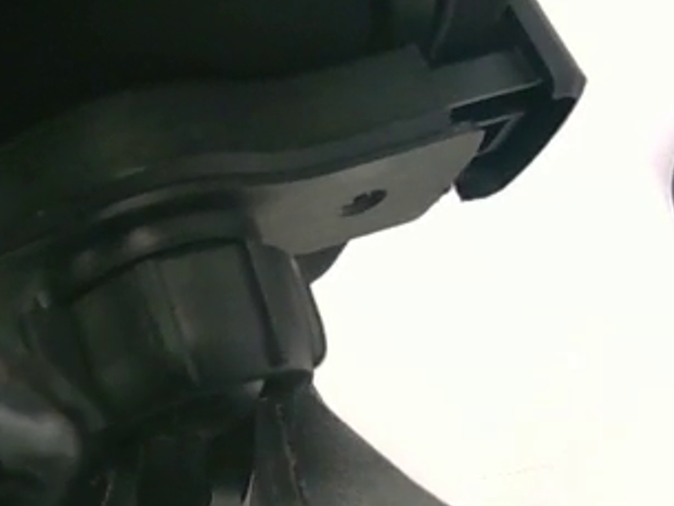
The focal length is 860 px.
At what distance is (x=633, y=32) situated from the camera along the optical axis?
40.8 cm

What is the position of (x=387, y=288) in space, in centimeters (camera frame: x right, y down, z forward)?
(1.8, 1.3, 32.7)

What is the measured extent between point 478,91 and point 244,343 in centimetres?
4.3

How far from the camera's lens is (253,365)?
0.339ft

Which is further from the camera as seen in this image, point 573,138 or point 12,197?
point 573,138

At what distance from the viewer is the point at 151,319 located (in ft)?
0.33

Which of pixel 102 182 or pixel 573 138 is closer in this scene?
pixel 102 182

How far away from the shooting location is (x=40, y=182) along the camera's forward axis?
94 millimetres

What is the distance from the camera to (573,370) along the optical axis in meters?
0.31

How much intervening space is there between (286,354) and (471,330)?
0.22m

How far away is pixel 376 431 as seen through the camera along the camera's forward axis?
0.29m

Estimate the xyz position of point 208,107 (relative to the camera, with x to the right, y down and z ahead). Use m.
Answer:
(-0.015, -0.017, 0.099)

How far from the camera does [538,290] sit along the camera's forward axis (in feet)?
1.08

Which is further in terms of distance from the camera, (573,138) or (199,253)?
(573,138)

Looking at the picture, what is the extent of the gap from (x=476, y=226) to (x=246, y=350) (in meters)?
0.25

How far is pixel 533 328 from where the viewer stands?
321 millimetres

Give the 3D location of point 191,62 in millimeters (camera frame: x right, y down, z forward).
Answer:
(-16, -21, 95)

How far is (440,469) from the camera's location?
11.39 inches

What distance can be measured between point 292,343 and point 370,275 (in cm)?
22.2
